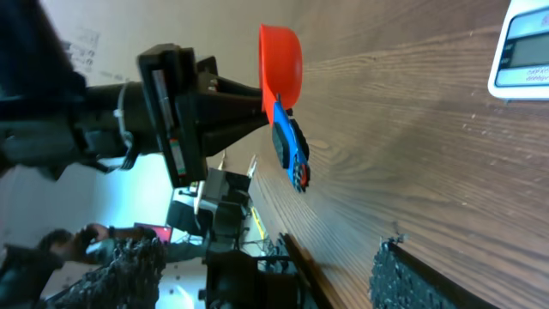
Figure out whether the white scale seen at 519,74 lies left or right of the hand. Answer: Right
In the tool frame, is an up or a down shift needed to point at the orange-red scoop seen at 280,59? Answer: Up
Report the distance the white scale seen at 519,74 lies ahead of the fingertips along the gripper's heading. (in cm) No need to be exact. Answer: Approx. 15 cm
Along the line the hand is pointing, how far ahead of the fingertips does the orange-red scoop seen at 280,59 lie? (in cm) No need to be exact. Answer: Approx. 12 cm
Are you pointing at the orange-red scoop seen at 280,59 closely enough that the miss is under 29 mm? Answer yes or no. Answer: No
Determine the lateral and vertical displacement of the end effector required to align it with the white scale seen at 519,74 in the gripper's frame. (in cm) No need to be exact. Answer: 19 cm right; 4 cm up
